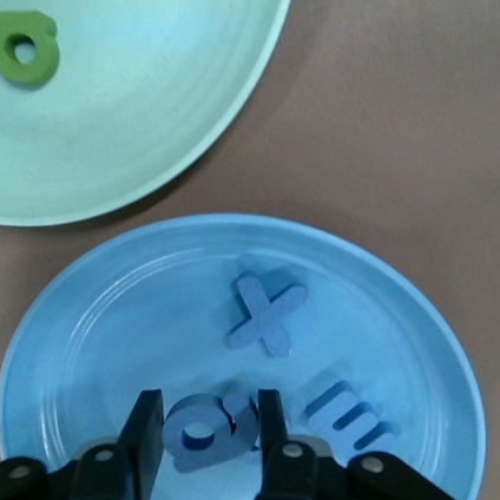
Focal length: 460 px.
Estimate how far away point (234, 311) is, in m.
0.180
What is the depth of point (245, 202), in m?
0.187
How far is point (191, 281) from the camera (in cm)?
17.7
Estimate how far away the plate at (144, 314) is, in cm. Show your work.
Actual span ≈ 16.6 cm
Edge pixels: (17, 330), (470, 370)
Apparent span = √((470 − 17)² + (370 − 330)²) = 455 px
Depth = focal length × actual span ÷ apparent span = 460 × 16.6 ÷ 455 = 16.8 cm
